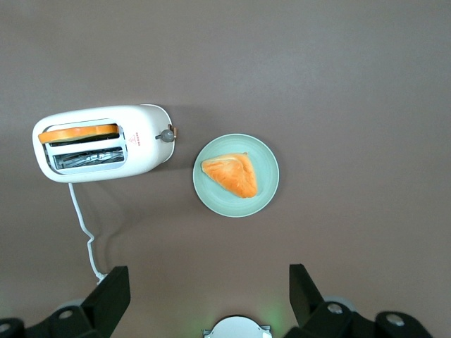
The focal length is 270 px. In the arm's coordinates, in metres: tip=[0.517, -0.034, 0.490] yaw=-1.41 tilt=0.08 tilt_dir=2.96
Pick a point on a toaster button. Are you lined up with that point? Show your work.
Toaster button: pixel (166, 134)
Spot straight below the gripper: (231, 149)
Error right in the image ≈ -0.115 m
Error up in the image ≈ 0.047 m
Image right, in the arm's axes = (cos(yaw), sin(yaw)) = (cos(-1.41), sin(-1.41)) = (0.160, -0.987)
Image up, in the arm's axes = (-sin(yaw), cos(yaw)) = (0.987, 0.160)
Move = error right × image right + error up × image up = -0.115 × (0.160, -0.987) + 0.047 × (0.987, 0.160) = (0.028, 0.121) m
New position = tip + move = (0.517, -0.034) + (0.028, 0.121) = (0.545, 0.087) m
Distance to move = √(0.028² + 0.121²) = 0.124 m
Lined up (within 0.02 m)? 0.124 ≥ 0.02, so no
